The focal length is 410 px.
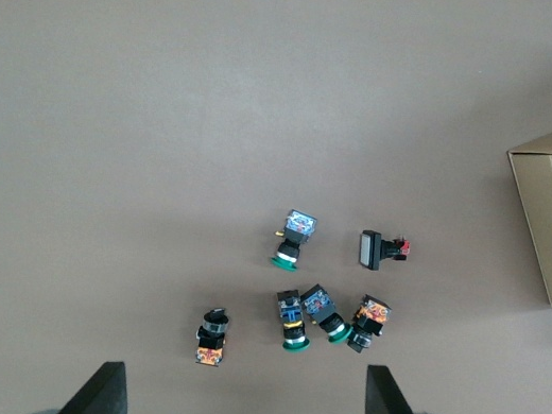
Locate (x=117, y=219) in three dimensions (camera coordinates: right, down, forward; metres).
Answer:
(-0.215, 0.017, 0.556)

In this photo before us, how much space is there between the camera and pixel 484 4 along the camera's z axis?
0.542m

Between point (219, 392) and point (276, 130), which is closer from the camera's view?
point (276, 130)

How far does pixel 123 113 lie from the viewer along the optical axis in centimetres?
54.1

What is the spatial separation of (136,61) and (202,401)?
1.584 feet

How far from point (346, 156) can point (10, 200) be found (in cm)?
45.6

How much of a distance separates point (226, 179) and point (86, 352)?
0.319 meters

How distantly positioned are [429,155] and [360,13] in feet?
0.680

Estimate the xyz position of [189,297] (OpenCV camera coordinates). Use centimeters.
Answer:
(-12.1, 12.8, 57.2)

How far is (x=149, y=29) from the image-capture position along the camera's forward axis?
0.531 meters

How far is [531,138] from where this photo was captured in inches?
22.17

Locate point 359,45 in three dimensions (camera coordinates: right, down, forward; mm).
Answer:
(109, -210, 542)

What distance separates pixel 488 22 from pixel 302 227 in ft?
1.195

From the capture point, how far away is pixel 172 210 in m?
0.558

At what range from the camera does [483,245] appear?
578 mm

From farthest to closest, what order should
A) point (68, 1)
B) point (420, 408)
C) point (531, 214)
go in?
point (420, 408) → point (531, 214) → point (68, 1)

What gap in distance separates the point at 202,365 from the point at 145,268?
16.4 cm

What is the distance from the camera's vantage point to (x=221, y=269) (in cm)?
56.9

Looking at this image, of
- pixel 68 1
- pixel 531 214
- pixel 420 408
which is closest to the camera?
pixel 68 1

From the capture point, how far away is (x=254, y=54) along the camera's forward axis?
539 millimetres

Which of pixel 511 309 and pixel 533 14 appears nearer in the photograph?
pixel 533 14

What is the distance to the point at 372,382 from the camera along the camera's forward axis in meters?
0.137

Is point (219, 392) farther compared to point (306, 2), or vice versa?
point (219, 392)
